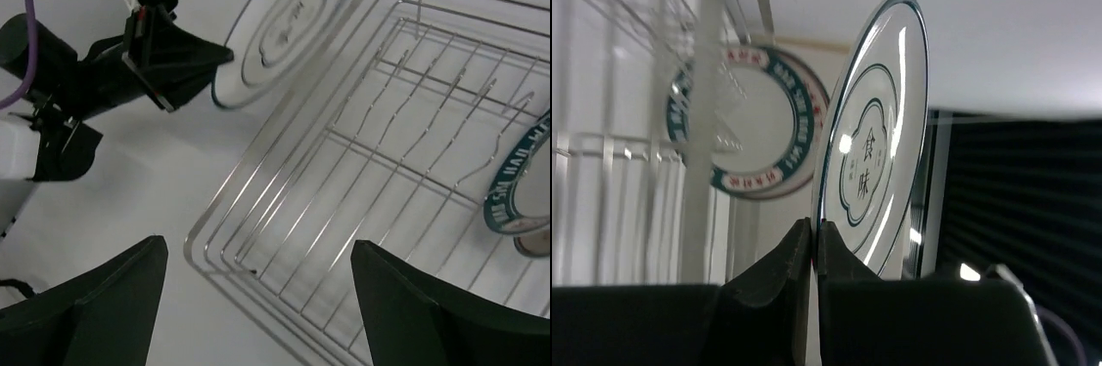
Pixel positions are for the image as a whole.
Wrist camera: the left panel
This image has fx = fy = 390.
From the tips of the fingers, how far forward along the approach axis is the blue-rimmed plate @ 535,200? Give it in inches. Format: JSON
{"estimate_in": 4.8}
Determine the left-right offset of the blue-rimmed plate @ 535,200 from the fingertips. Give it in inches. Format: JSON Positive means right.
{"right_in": 9.1}
